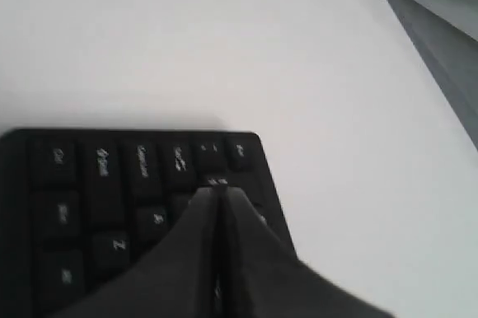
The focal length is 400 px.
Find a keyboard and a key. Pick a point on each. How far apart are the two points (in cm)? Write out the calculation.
Keyboard: pixel (79, 203), depth ≈ 17.4 cm
Key: pixel (55, 209), depth ≈ 16.7 cm
Offset in the image plane ≈ 0.8 cm
Depth offset = 17.4 - 16.7 = 0.7 cm
Straight-line distance = √(offset in the image plane² + depth offset²) = √(0.8² + 0.7²) = 1.1 cm
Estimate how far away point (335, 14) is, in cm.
39.5
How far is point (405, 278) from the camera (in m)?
0.269
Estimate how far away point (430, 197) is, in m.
0.324
